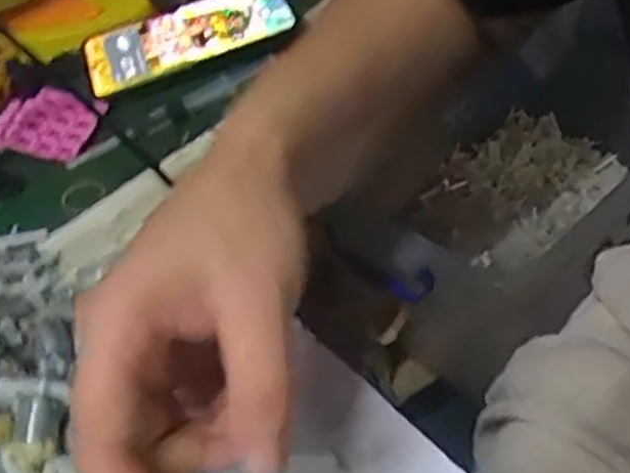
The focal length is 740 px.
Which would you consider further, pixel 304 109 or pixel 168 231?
pixel 304 109

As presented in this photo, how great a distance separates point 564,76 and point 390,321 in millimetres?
516

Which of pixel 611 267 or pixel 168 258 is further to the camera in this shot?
pixel 611 267

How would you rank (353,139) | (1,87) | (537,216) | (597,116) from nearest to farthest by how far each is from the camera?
(353,139) → (1,87) → (537,216) → (597,116)

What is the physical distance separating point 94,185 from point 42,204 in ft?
0.118

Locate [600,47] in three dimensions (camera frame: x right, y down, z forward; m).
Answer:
(0.440, -0.290, 1.127)

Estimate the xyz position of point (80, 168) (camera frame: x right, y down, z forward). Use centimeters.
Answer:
(-16.1, -4.7, 51.1)

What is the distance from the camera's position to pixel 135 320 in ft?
0.755

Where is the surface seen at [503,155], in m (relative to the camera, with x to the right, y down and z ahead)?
(0.284, -0.122, 1.108)

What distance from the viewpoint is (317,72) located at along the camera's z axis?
1.035 feet

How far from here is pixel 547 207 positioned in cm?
103.9

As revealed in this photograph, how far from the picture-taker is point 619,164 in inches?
42.15

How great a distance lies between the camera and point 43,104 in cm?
54.9

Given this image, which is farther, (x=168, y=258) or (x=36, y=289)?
(x=36, y=289)

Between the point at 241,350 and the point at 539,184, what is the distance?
3.018ft

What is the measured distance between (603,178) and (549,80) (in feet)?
0.573

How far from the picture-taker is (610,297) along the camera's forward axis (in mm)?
432

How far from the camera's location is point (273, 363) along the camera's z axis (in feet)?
0.780

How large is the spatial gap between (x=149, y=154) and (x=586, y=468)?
1.102ft

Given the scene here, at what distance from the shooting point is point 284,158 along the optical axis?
0.894 ft

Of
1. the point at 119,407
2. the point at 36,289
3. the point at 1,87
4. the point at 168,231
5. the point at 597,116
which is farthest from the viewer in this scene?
the point at 597,116

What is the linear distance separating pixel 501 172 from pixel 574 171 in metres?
0.107

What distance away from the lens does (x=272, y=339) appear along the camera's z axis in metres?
0.240
